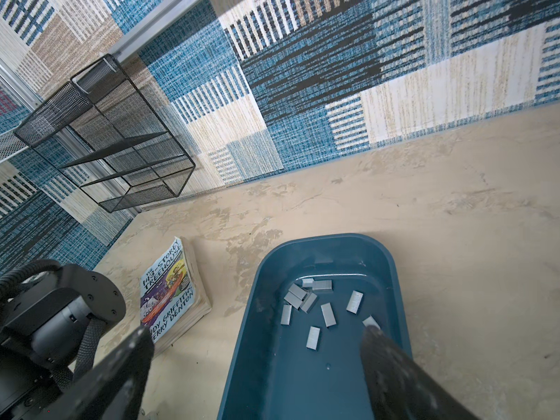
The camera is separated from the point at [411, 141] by 48 cm.
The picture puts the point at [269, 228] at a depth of 48 cm.
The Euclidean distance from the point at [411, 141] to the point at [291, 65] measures 27 cm.
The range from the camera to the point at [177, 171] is 68 cm.
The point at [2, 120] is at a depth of 58 cm.
